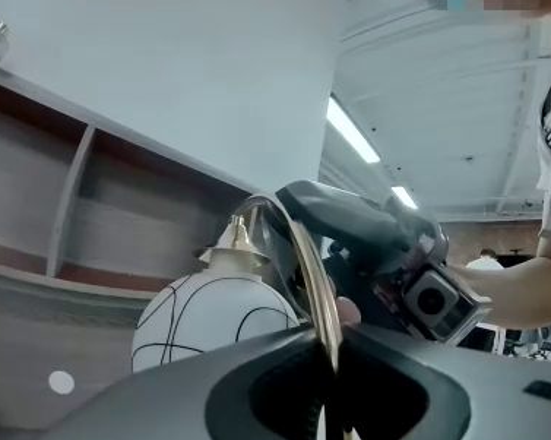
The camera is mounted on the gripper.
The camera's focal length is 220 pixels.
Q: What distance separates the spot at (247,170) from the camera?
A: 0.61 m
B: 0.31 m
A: A
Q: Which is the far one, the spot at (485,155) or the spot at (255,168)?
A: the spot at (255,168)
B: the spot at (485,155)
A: B
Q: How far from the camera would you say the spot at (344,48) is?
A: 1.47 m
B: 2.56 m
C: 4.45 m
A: A
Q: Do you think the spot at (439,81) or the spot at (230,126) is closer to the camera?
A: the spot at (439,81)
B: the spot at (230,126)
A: B
